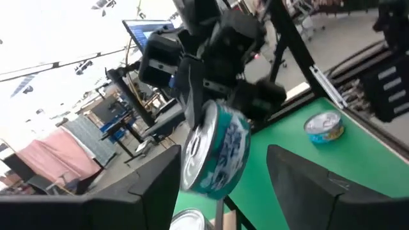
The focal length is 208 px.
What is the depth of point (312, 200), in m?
0.068
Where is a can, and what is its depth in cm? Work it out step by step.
Location: (214, 153)
Edge pixels: (202, 194), (230, 108)
Size in the image = √((230 − 202)² + (194 − 108)²) = 90 px
Physical size ≈ 7.2 cm
Depth = focal length × physical size ÷ size in the image = 208 × 7.2 ÷ 90 = 16.6 cm
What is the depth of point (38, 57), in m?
3.334
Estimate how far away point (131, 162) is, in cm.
479.0
